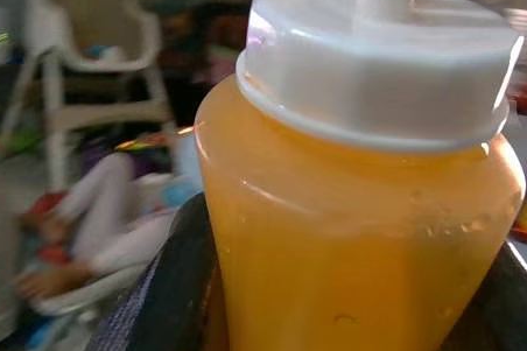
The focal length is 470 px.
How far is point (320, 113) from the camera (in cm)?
5.5
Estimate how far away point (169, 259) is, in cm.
6.3
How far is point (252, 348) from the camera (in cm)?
6.9
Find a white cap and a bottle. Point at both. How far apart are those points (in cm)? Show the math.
White cap: pixel (367, 92), depth ~ 5.3 cm
Bottle: pixel (364, 180), depth ~ 5.5 cm
Gap across the image ~ 1.0 cm
Depth gap = 5.5 - 5.3 = 0.2 cm
Total distance = sqrt(gap across the image**2 + depth gap**2) = sqrt(1.0**2 + 0.2**2) = 1.0 cm
